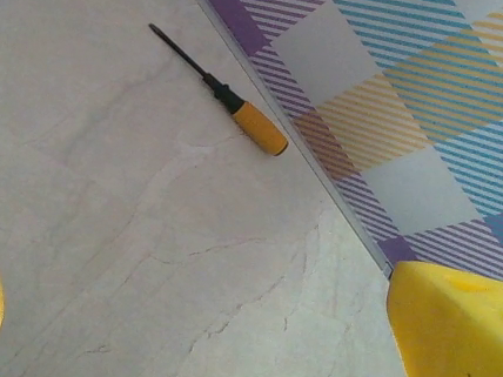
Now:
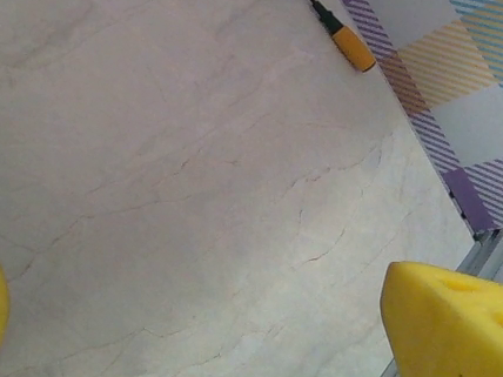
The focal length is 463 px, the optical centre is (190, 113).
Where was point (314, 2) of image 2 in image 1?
[205, 76]
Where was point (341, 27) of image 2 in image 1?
[242, 104]
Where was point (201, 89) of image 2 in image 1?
[42, 250]
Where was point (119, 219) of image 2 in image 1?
out of view
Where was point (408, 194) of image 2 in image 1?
[343, 302]
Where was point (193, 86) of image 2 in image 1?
[29, 248]
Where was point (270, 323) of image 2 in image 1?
out of view
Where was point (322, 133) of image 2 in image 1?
[227, 256]
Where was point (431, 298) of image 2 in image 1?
on the gripper
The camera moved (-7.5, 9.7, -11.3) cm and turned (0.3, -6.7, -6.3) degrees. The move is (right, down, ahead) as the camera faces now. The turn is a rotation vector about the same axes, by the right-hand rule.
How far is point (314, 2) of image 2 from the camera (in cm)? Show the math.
In image 1: (205, 76)
Lens distortion: small
With the camera's turn undone = (205, 76) rotated by (-0.3, 6.7, 6.3) degrees = (263, 83)
Parallax in y = 83 − 2 = 81 px
Pixels from centre = 83 − 113 = -30 px
Depth = (focal length × move down − pixels from centre × move ahead) / parallax = (463 × 9.7 − (-30) × (-11.3)) / 81 = (4491.1 − 339) / 81 = 4152.1 / 81 = 51.3 cm
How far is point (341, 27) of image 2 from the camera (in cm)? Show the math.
In image 1: (242, 104)
Lens distortion: small
With the camera's turn undone = (242, 104) rotated by (-0.3, 6.7, 6.3) degrees = (298, 115)
Parallax in y = 115 − 27 = 88 px
Pixels from centre = 115 − 113 = 2 px
Depth = (focal length × move down − pixels from centre × move ahead) / parallax = (463 × 9.7 − 2 × (-11.3)) / 88 = (4491.1 − (-22.6)) / 88 = 4513.7 / 88 = 51.3 cm
